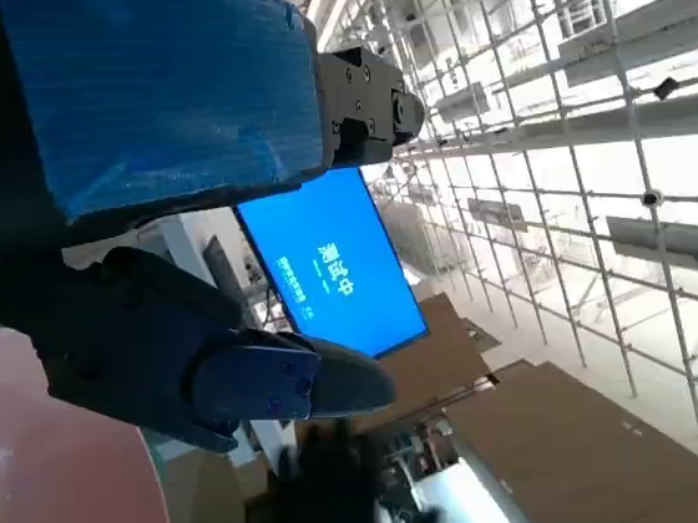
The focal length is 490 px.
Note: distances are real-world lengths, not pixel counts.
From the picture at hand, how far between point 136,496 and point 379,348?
111.6 cm

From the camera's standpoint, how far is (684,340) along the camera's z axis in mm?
3228

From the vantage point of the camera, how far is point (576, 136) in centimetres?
339.4

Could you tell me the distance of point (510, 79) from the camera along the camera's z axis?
3.958 metres

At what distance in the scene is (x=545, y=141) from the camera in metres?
3.718

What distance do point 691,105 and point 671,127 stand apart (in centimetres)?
14.9

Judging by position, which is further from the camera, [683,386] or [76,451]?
[683,386]

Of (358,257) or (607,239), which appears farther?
(607,239)

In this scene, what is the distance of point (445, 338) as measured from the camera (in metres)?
4.097

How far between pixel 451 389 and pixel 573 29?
2665mm

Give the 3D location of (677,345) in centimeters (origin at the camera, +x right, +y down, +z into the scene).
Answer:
(219.0, 56.3, 330.7)

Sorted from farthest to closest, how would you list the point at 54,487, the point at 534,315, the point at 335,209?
the point at 534,315, the point at 335,209, the point at 54,487

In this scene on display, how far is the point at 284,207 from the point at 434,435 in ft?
9.291

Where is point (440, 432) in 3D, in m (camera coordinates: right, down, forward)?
(0.676, 1.271, 3.628)

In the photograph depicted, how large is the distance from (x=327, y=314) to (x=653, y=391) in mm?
3051

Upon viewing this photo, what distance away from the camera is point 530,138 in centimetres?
390.1

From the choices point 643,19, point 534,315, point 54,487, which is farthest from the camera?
point 534,315

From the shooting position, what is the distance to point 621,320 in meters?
3.765

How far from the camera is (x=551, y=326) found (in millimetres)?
4493

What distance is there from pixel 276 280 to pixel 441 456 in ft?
8.687

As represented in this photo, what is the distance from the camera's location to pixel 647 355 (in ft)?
11.416

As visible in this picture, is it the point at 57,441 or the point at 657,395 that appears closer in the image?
the point at 57,441

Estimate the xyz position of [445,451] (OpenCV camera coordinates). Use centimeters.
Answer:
(68.5, 135.3, 347.9)
